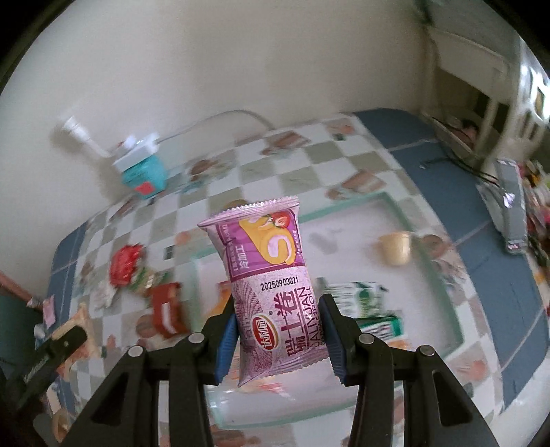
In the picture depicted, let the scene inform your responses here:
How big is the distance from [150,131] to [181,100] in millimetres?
97

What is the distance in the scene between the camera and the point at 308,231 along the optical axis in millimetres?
287

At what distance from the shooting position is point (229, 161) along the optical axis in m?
0.41

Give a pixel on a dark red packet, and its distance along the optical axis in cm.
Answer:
(167, 309), 24.3 cm

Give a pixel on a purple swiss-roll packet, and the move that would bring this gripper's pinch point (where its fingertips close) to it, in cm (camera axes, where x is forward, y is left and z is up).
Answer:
(272, 285), offset (-3.2, 0.4, 1.6)

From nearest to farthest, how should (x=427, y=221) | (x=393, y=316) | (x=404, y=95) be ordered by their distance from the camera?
1. (x=393, y=316)
2. (x=427, y=221)
3. (x=404, y=95)

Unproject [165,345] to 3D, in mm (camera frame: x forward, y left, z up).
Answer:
(243, 161, -147)

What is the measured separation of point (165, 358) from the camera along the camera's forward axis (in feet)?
0.22

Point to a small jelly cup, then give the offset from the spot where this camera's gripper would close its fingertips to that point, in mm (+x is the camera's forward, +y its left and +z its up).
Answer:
(395, 248), offset (90, -135, 30)

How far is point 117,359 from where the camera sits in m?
0.24

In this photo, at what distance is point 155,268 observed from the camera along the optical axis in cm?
31.1

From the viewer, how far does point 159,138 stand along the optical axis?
13.61 inches

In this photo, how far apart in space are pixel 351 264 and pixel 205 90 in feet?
1.35

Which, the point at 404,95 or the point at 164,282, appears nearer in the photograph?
the point at 164,282

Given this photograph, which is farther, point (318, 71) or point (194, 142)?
point (194, 142)

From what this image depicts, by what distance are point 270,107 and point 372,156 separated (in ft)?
0.79

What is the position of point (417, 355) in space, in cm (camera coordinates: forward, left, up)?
(6.3, -5.5, -4.5)

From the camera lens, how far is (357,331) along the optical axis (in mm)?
80

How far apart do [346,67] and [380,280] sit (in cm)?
44.8

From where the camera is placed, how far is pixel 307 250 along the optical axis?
0.27m
